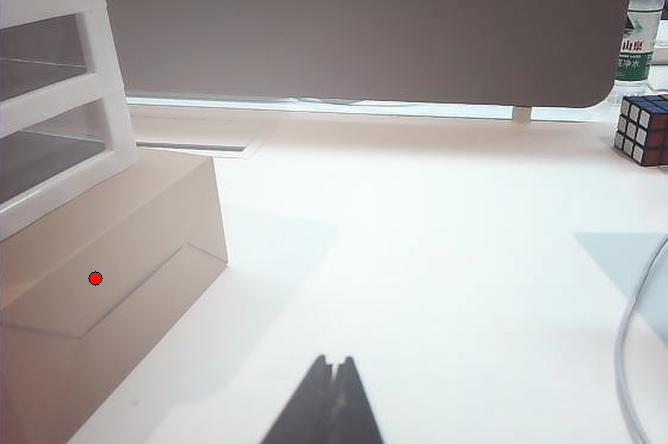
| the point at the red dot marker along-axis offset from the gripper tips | 14.4 centimeters |
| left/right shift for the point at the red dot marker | 14.4 centimeters to the left |
